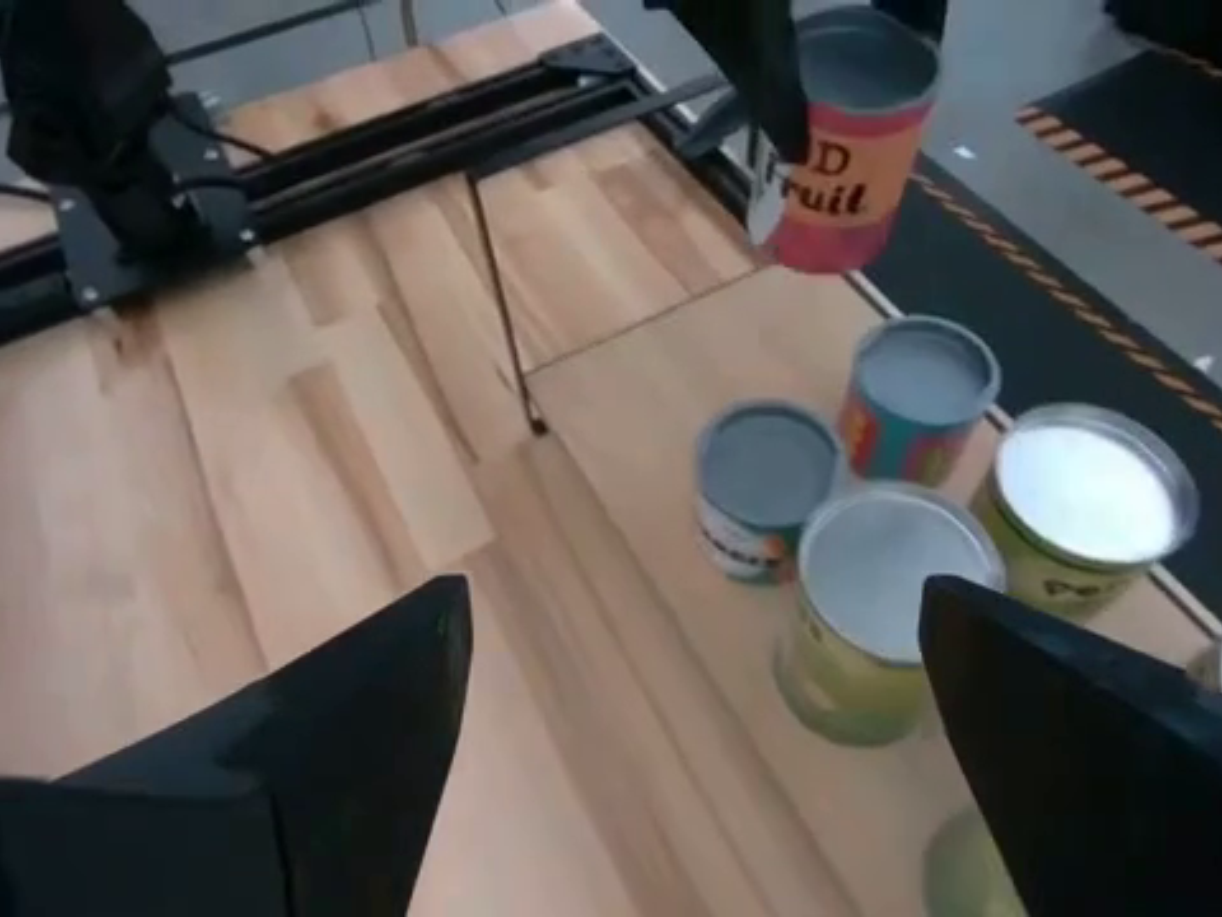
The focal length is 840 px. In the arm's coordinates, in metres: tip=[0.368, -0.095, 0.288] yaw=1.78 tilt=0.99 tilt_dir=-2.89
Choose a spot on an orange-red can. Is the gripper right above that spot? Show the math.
Orange-red can: pixel (843, 169)
Where the gripper would land: below the picture
Error right in the picture ≈ 0.063 m
Error up in the picture ≈ 0.227 m
Picture right, in the arm's axes = (cos(yaw), sin(yaw)) = (cos(1.78), sin(1.78)) = (-0.208, 0.978)
Picture up, in the arm's axes = (-sin(yaw), cos(yaw)) = (-0.978, -0.208)
Move = error right * picture right + error up * picture up = 0.063 * (-0.208, 0.978) + 0.227 * (-0.978, -0.208) = (-0.235, 0.014) m
Goal = tip + move = (0.368, -0.095) + (-0.235, 0.014) = (0.133, -0.081) m
Distance to move = sqrt((-0.235)^2 + 0.014^2) = 0.235 m
Lined up (within 0.02 m)? 0.235 >= 0.02, so no
